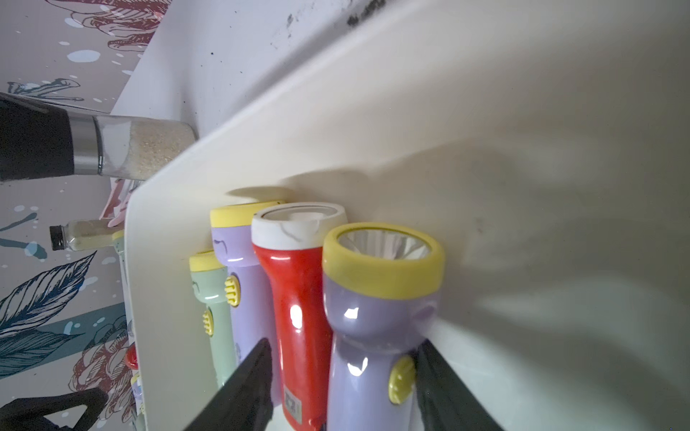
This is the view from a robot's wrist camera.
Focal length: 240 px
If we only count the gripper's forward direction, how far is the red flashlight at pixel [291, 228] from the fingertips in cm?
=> I'd say 3 cm.
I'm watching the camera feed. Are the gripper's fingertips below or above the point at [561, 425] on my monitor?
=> In the photo, the gripper's fingertips are above the point at [561, 425].
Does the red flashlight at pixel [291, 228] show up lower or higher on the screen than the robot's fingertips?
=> In the image, the red flashlight at pixel [291, 228] appears higher than the robot's fingertips.
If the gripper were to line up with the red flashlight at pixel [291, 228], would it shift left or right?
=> From what I can see, left.
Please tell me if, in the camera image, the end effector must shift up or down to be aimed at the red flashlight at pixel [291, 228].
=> Move up in the image.
